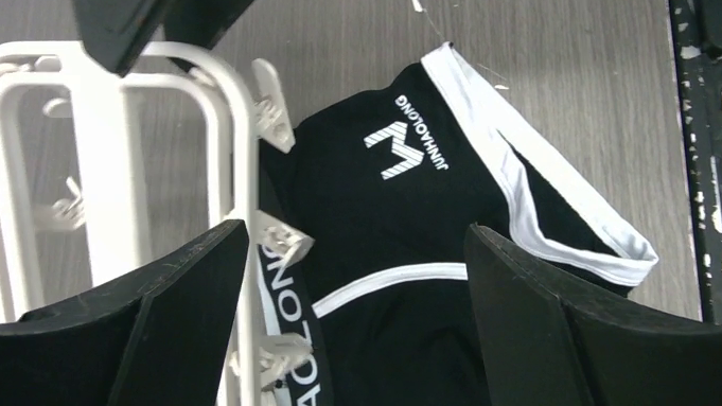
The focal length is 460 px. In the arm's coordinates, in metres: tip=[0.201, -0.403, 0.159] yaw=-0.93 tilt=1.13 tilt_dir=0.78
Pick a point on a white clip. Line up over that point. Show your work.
White clip: at (58, 216)
Going straight down, the gripper lands at: (419, 260)
Gap right in the picture ~ -0.165 m
Gap up in the picture ~ 0.018 m
Picture right, in the arm's axes = (cos(yaw), sin(yaw)) = (cos(-0.93), sin(-0.93)) = (0.598, -0.802)
Picture up, in the arm's axes = (-sin(yaw), cos(yaw)) = (0.802, 0.598)
Move = gap right * picture right + gap up * picture up = -0.165 * (0.598, -0.802) + 0.018 * (0.802, 0.598) = (-0.084, 0.143) m
Target = tip + move = (0.201, -0.403) + (-0.084, 0.143) = (0.117, -0.260) m
Distance to move = sqrt((-0.084)**2 + 0.143**2) = 0.166 m
Lined up already (within 0.02 m)? 0.166 >= 0.02, so no
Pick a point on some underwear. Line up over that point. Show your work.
Underwear: at (418, 160)
Going straight down, the gripper lands at: (419, 260)
Gap right in the picture ~ 0.001 m
Gap up in the picture ~ 0.062 m
Picture right, in the arm's axes = (cos(yaw), sin(yaw)) = (cos(-0.93), sin(-0.93)) = (0.598, -0.802)
Picture up, in the arm's axes = (-sin(yaw), cos(yaw)) = (0.802, 0.598)
Move = gap right * picture right + gap up * picture up = 0.001 * (0.598, -0.802) + 0.062 * (0.802, 0.598) = (0.050, 0.036) m
Target = tip + move = (0.201, -0.403) + (0.050, 0.036) = (0.251, -0.367) m
Distance to move = sqrt(0.050**2 + 0.036**2) = 0.062 m
Lined up already (within 0.02 m)? 0.062 >= 0.02, so no
